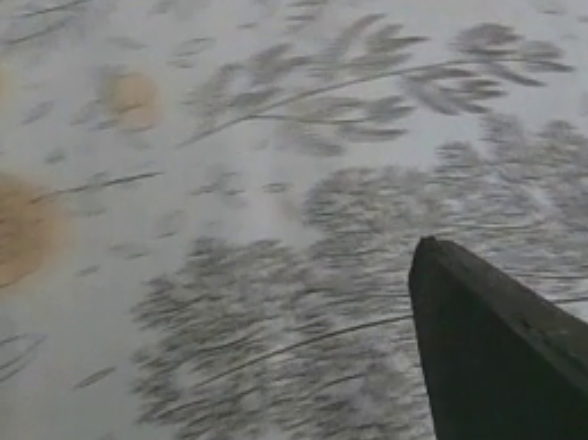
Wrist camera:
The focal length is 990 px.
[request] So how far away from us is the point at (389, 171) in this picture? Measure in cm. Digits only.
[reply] 26.2
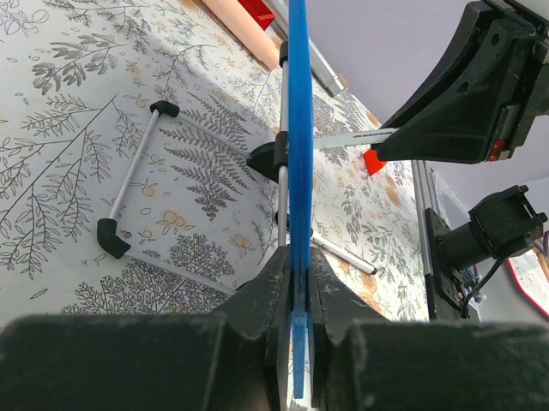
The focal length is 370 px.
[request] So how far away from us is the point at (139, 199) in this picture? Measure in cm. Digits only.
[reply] 26.2
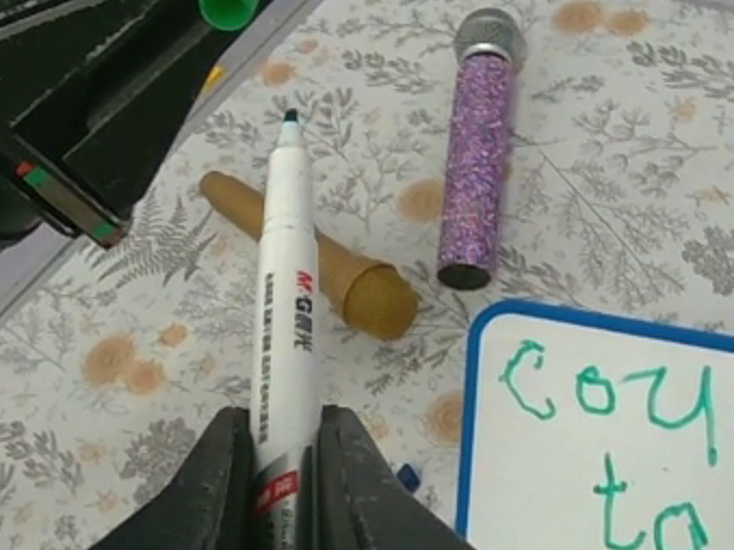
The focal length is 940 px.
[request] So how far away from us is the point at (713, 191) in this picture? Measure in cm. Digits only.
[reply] 62.1
